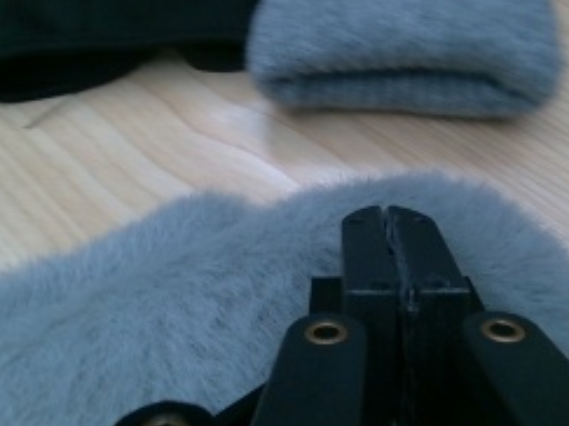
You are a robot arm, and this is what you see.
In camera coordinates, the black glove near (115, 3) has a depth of 16.7 cm.
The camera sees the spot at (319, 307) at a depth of 8.4 cm.
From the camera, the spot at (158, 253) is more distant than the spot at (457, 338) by 5.7 cm.
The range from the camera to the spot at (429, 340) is 7.4 cm.
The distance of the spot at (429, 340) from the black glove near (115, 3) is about 14.6 cm.
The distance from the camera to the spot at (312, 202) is 13.0 cm.
